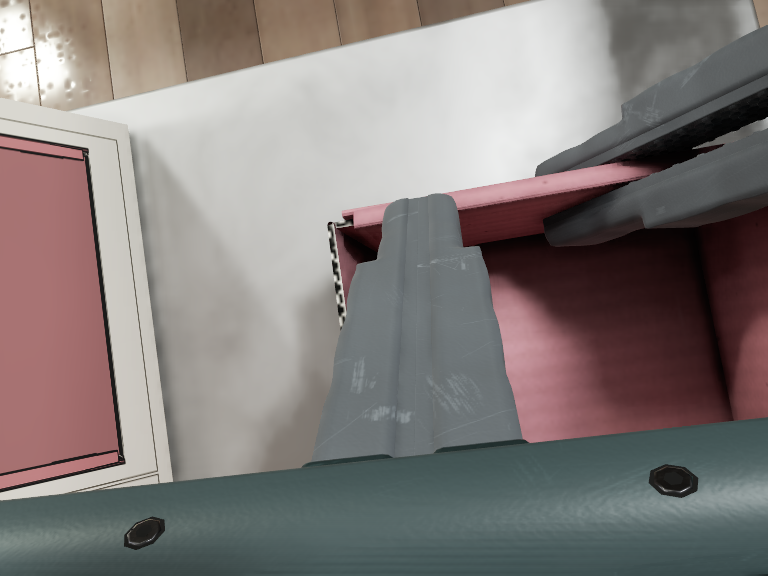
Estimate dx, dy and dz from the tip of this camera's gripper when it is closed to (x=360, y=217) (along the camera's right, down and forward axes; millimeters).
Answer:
(-21, -7, 18)

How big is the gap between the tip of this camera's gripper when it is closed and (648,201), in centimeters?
7.0

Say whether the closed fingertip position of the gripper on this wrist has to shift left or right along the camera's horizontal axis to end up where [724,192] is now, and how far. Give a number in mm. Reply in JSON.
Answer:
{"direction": "right", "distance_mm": 81}

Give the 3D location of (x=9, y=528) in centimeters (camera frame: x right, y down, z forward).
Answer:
(-4.6, 2.9, 8.1)

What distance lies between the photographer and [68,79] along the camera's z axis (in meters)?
1.21

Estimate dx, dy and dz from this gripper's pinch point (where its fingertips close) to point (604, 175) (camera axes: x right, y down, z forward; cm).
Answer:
(5.9, -1.9, 0.8)

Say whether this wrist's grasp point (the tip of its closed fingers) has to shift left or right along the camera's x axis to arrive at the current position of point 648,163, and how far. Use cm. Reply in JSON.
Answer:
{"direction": "right", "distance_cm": 7.3}

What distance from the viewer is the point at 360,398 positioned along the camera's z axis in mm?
111

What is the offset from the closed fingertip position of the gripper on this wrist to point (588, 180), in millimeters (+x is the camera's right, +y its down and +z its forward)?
(54, -18, 8)

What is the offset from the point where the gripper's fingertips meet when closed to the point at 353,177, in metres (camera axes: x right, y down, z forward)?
(-0.026, -0.032, 0.091)

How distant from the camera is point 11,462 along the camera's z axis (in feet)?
0.79

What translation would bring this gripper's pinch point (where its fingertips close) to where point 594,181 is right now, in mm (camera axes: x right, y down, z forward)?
(55, -17, 7)

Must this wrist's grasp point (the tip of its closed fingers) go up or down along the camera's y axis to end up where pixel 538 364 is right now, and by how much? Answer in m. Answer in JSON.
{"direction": "down", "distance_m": 0.049}

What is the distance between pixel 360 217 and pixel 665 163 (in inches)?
3.96

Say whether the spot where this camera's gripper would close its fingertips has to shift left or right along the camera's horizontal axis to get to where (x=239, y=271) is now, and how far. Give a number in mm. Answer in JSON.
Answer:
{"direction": "left", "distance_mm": 78}

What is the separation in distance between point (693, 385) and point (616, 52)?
0.475 ft

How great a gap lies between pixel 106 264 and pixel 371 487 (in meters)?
0.24

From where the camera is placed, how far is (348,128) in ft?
0.99

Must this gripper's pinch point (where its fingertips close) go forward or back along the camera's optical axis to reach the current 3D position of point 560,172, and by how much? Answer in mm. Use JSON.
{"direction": "forward", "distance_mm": 30}

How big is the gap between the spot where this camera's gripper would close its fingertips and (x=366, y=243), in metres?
0.06
